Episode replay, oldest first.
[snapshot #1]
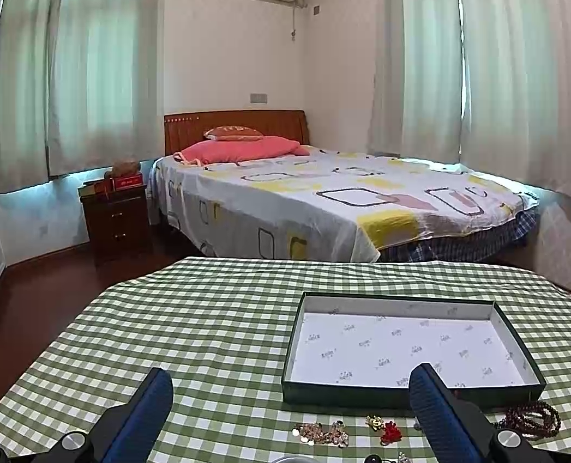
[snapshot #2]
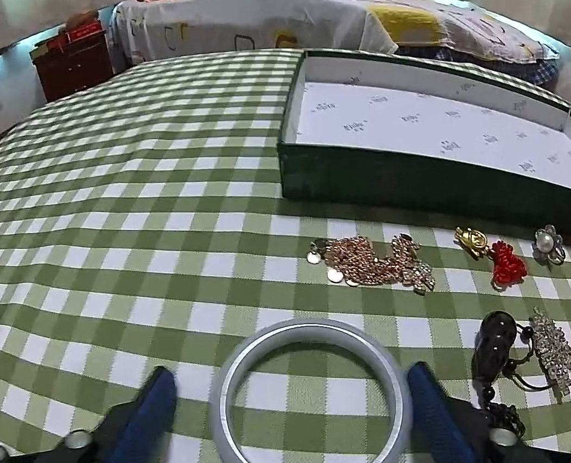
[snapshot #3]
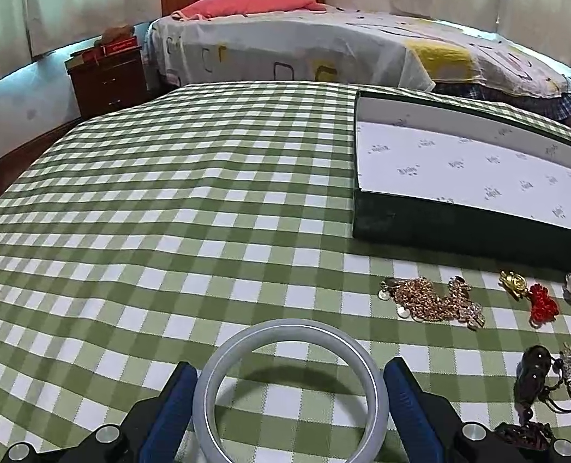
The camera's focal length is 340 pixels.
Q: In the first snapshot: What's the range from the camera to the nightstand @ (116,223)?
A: 207 centimetres
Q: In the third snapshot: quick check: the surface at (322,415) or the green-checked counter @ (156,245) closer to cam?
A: the surface at (322,415)
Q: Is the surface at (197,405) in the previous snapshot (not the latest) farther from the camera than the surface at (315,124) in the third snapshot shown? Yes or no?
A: no
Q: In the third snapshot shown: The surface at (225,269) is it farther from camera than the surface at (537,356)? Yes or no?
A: yes
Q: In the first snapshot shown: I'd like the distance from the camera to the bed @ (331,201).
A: 98 centimetres
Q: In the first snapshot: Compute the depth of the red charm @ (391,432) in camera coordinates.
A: 29 centimetres
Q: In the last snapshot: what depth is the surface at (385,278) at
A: 18 centimetres
